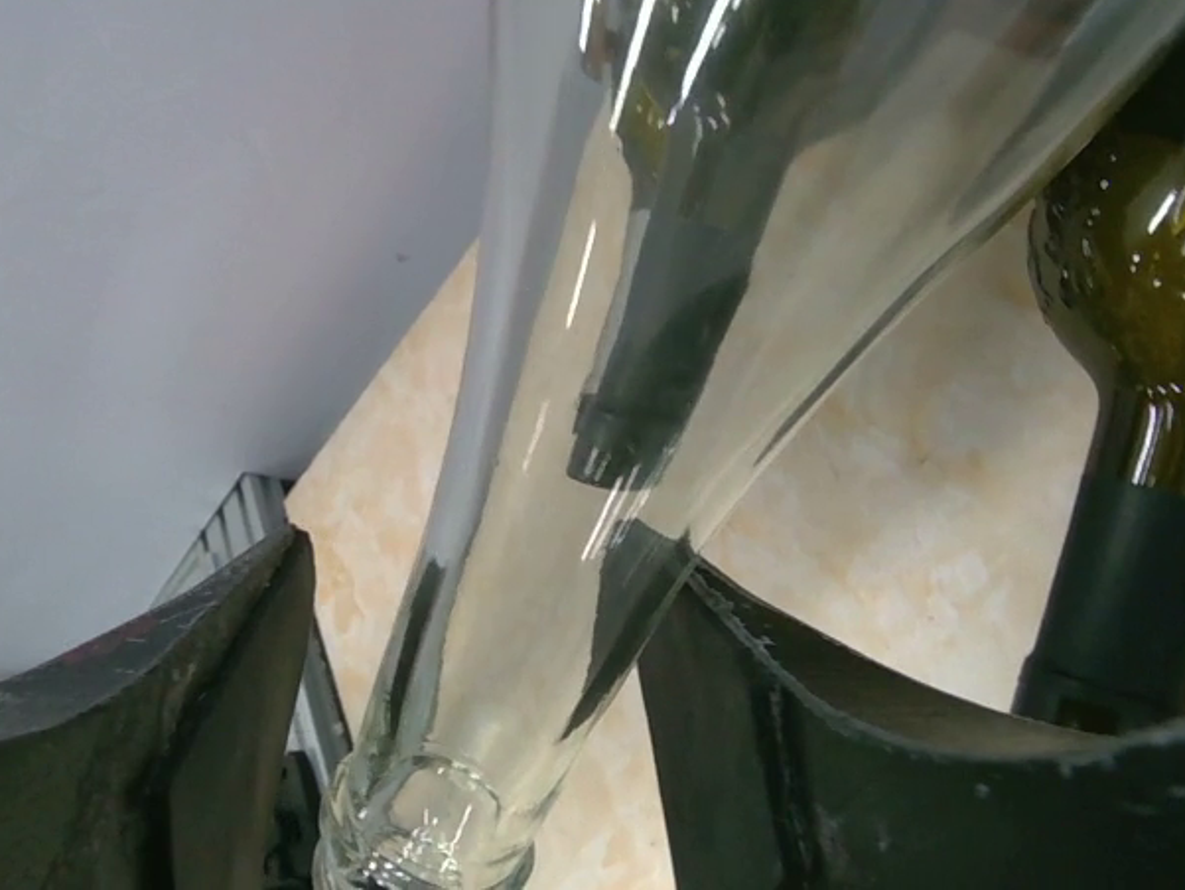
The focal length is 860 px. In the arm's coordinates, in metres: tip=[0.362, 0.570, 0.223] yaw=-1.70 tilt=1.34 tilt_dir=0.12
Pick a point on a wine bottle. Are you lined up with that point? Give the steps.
Wine bottle: pixel (1180, 229)
Spot straight below the gripper: (905, 635)
Offset right in the image ≈ 0.101 m
Offset up in the image ≈ 0.061 m
Image right, in the arm's axes = (cos(yaw), sin(yaw)) = (cos(-1.70), sin(-1.70)) = (-0.129, -0.992)
Image up, in the arm's axes = (-sin(yaw), cos(yaw)) = (0.992, -0.129)
Move = offset right · image right + offset up · image up = 0.101 · (-0.129, -0.992) + 0.061 · (0.992, -0.129) = (0.047, -0.108) m
Target = tip + move = (0.362, 0.570) + (0.047, -0.108) = (0.409, 0.462) m
Distance to move = √(0.047² + (-0.108)²) = 0.118 m
Lined up (within 0.02 m)? 0.118 ≥ 0.02, so no
